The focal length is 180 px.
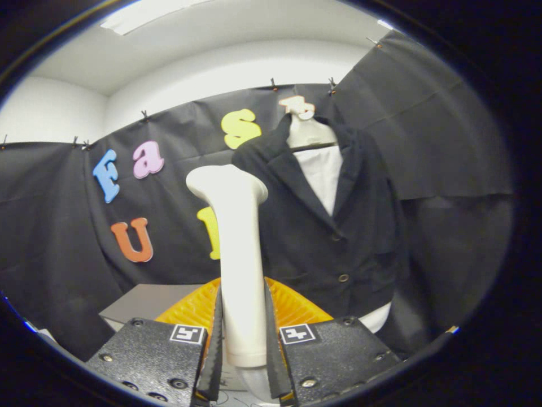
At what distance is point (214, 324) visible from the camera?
2.82 inches

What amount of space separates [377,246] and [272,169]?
34.9cm

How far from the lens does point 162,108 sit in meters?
0.792

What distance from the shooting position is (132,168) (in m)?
0.790

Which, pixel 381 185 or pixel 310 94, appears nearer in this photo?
pixel 381 185

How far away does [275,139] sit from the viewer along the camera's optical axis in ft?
1.361

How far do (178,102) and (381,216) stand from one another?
3.818 feet

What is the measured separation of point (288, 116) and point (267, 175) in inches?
8.62

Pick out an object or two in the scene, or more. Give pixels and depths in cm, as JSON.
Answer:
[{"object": "steamer", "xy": [237, 248], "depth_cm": 12.4}, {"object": "grey slab", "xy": [143, 302], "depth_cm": 43.7}, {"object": "white form", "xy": [310, 133], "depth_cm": 43.4}, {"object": "dark jacket", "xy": [332, 231], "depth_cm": 38.7}]

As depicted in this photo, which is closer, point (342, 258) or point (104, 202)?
point (342, 258)

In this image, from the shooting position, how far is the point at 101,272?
664 mm

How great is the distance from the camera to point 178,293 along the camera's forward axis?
0.530 meters

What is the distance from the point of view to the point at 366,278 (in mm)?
390

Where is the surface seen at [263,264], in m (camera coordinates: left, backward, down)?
(0.016, -0.428, 0.172)

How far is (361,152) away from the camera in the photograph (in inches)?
16.28

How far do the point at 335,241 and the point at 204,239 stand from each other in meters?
0.684

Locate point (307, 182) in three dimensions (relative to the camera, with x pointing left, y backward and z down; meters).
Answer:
(-0.081, -0.388, -0.051)

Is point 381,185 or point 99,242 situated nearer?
point 381,185
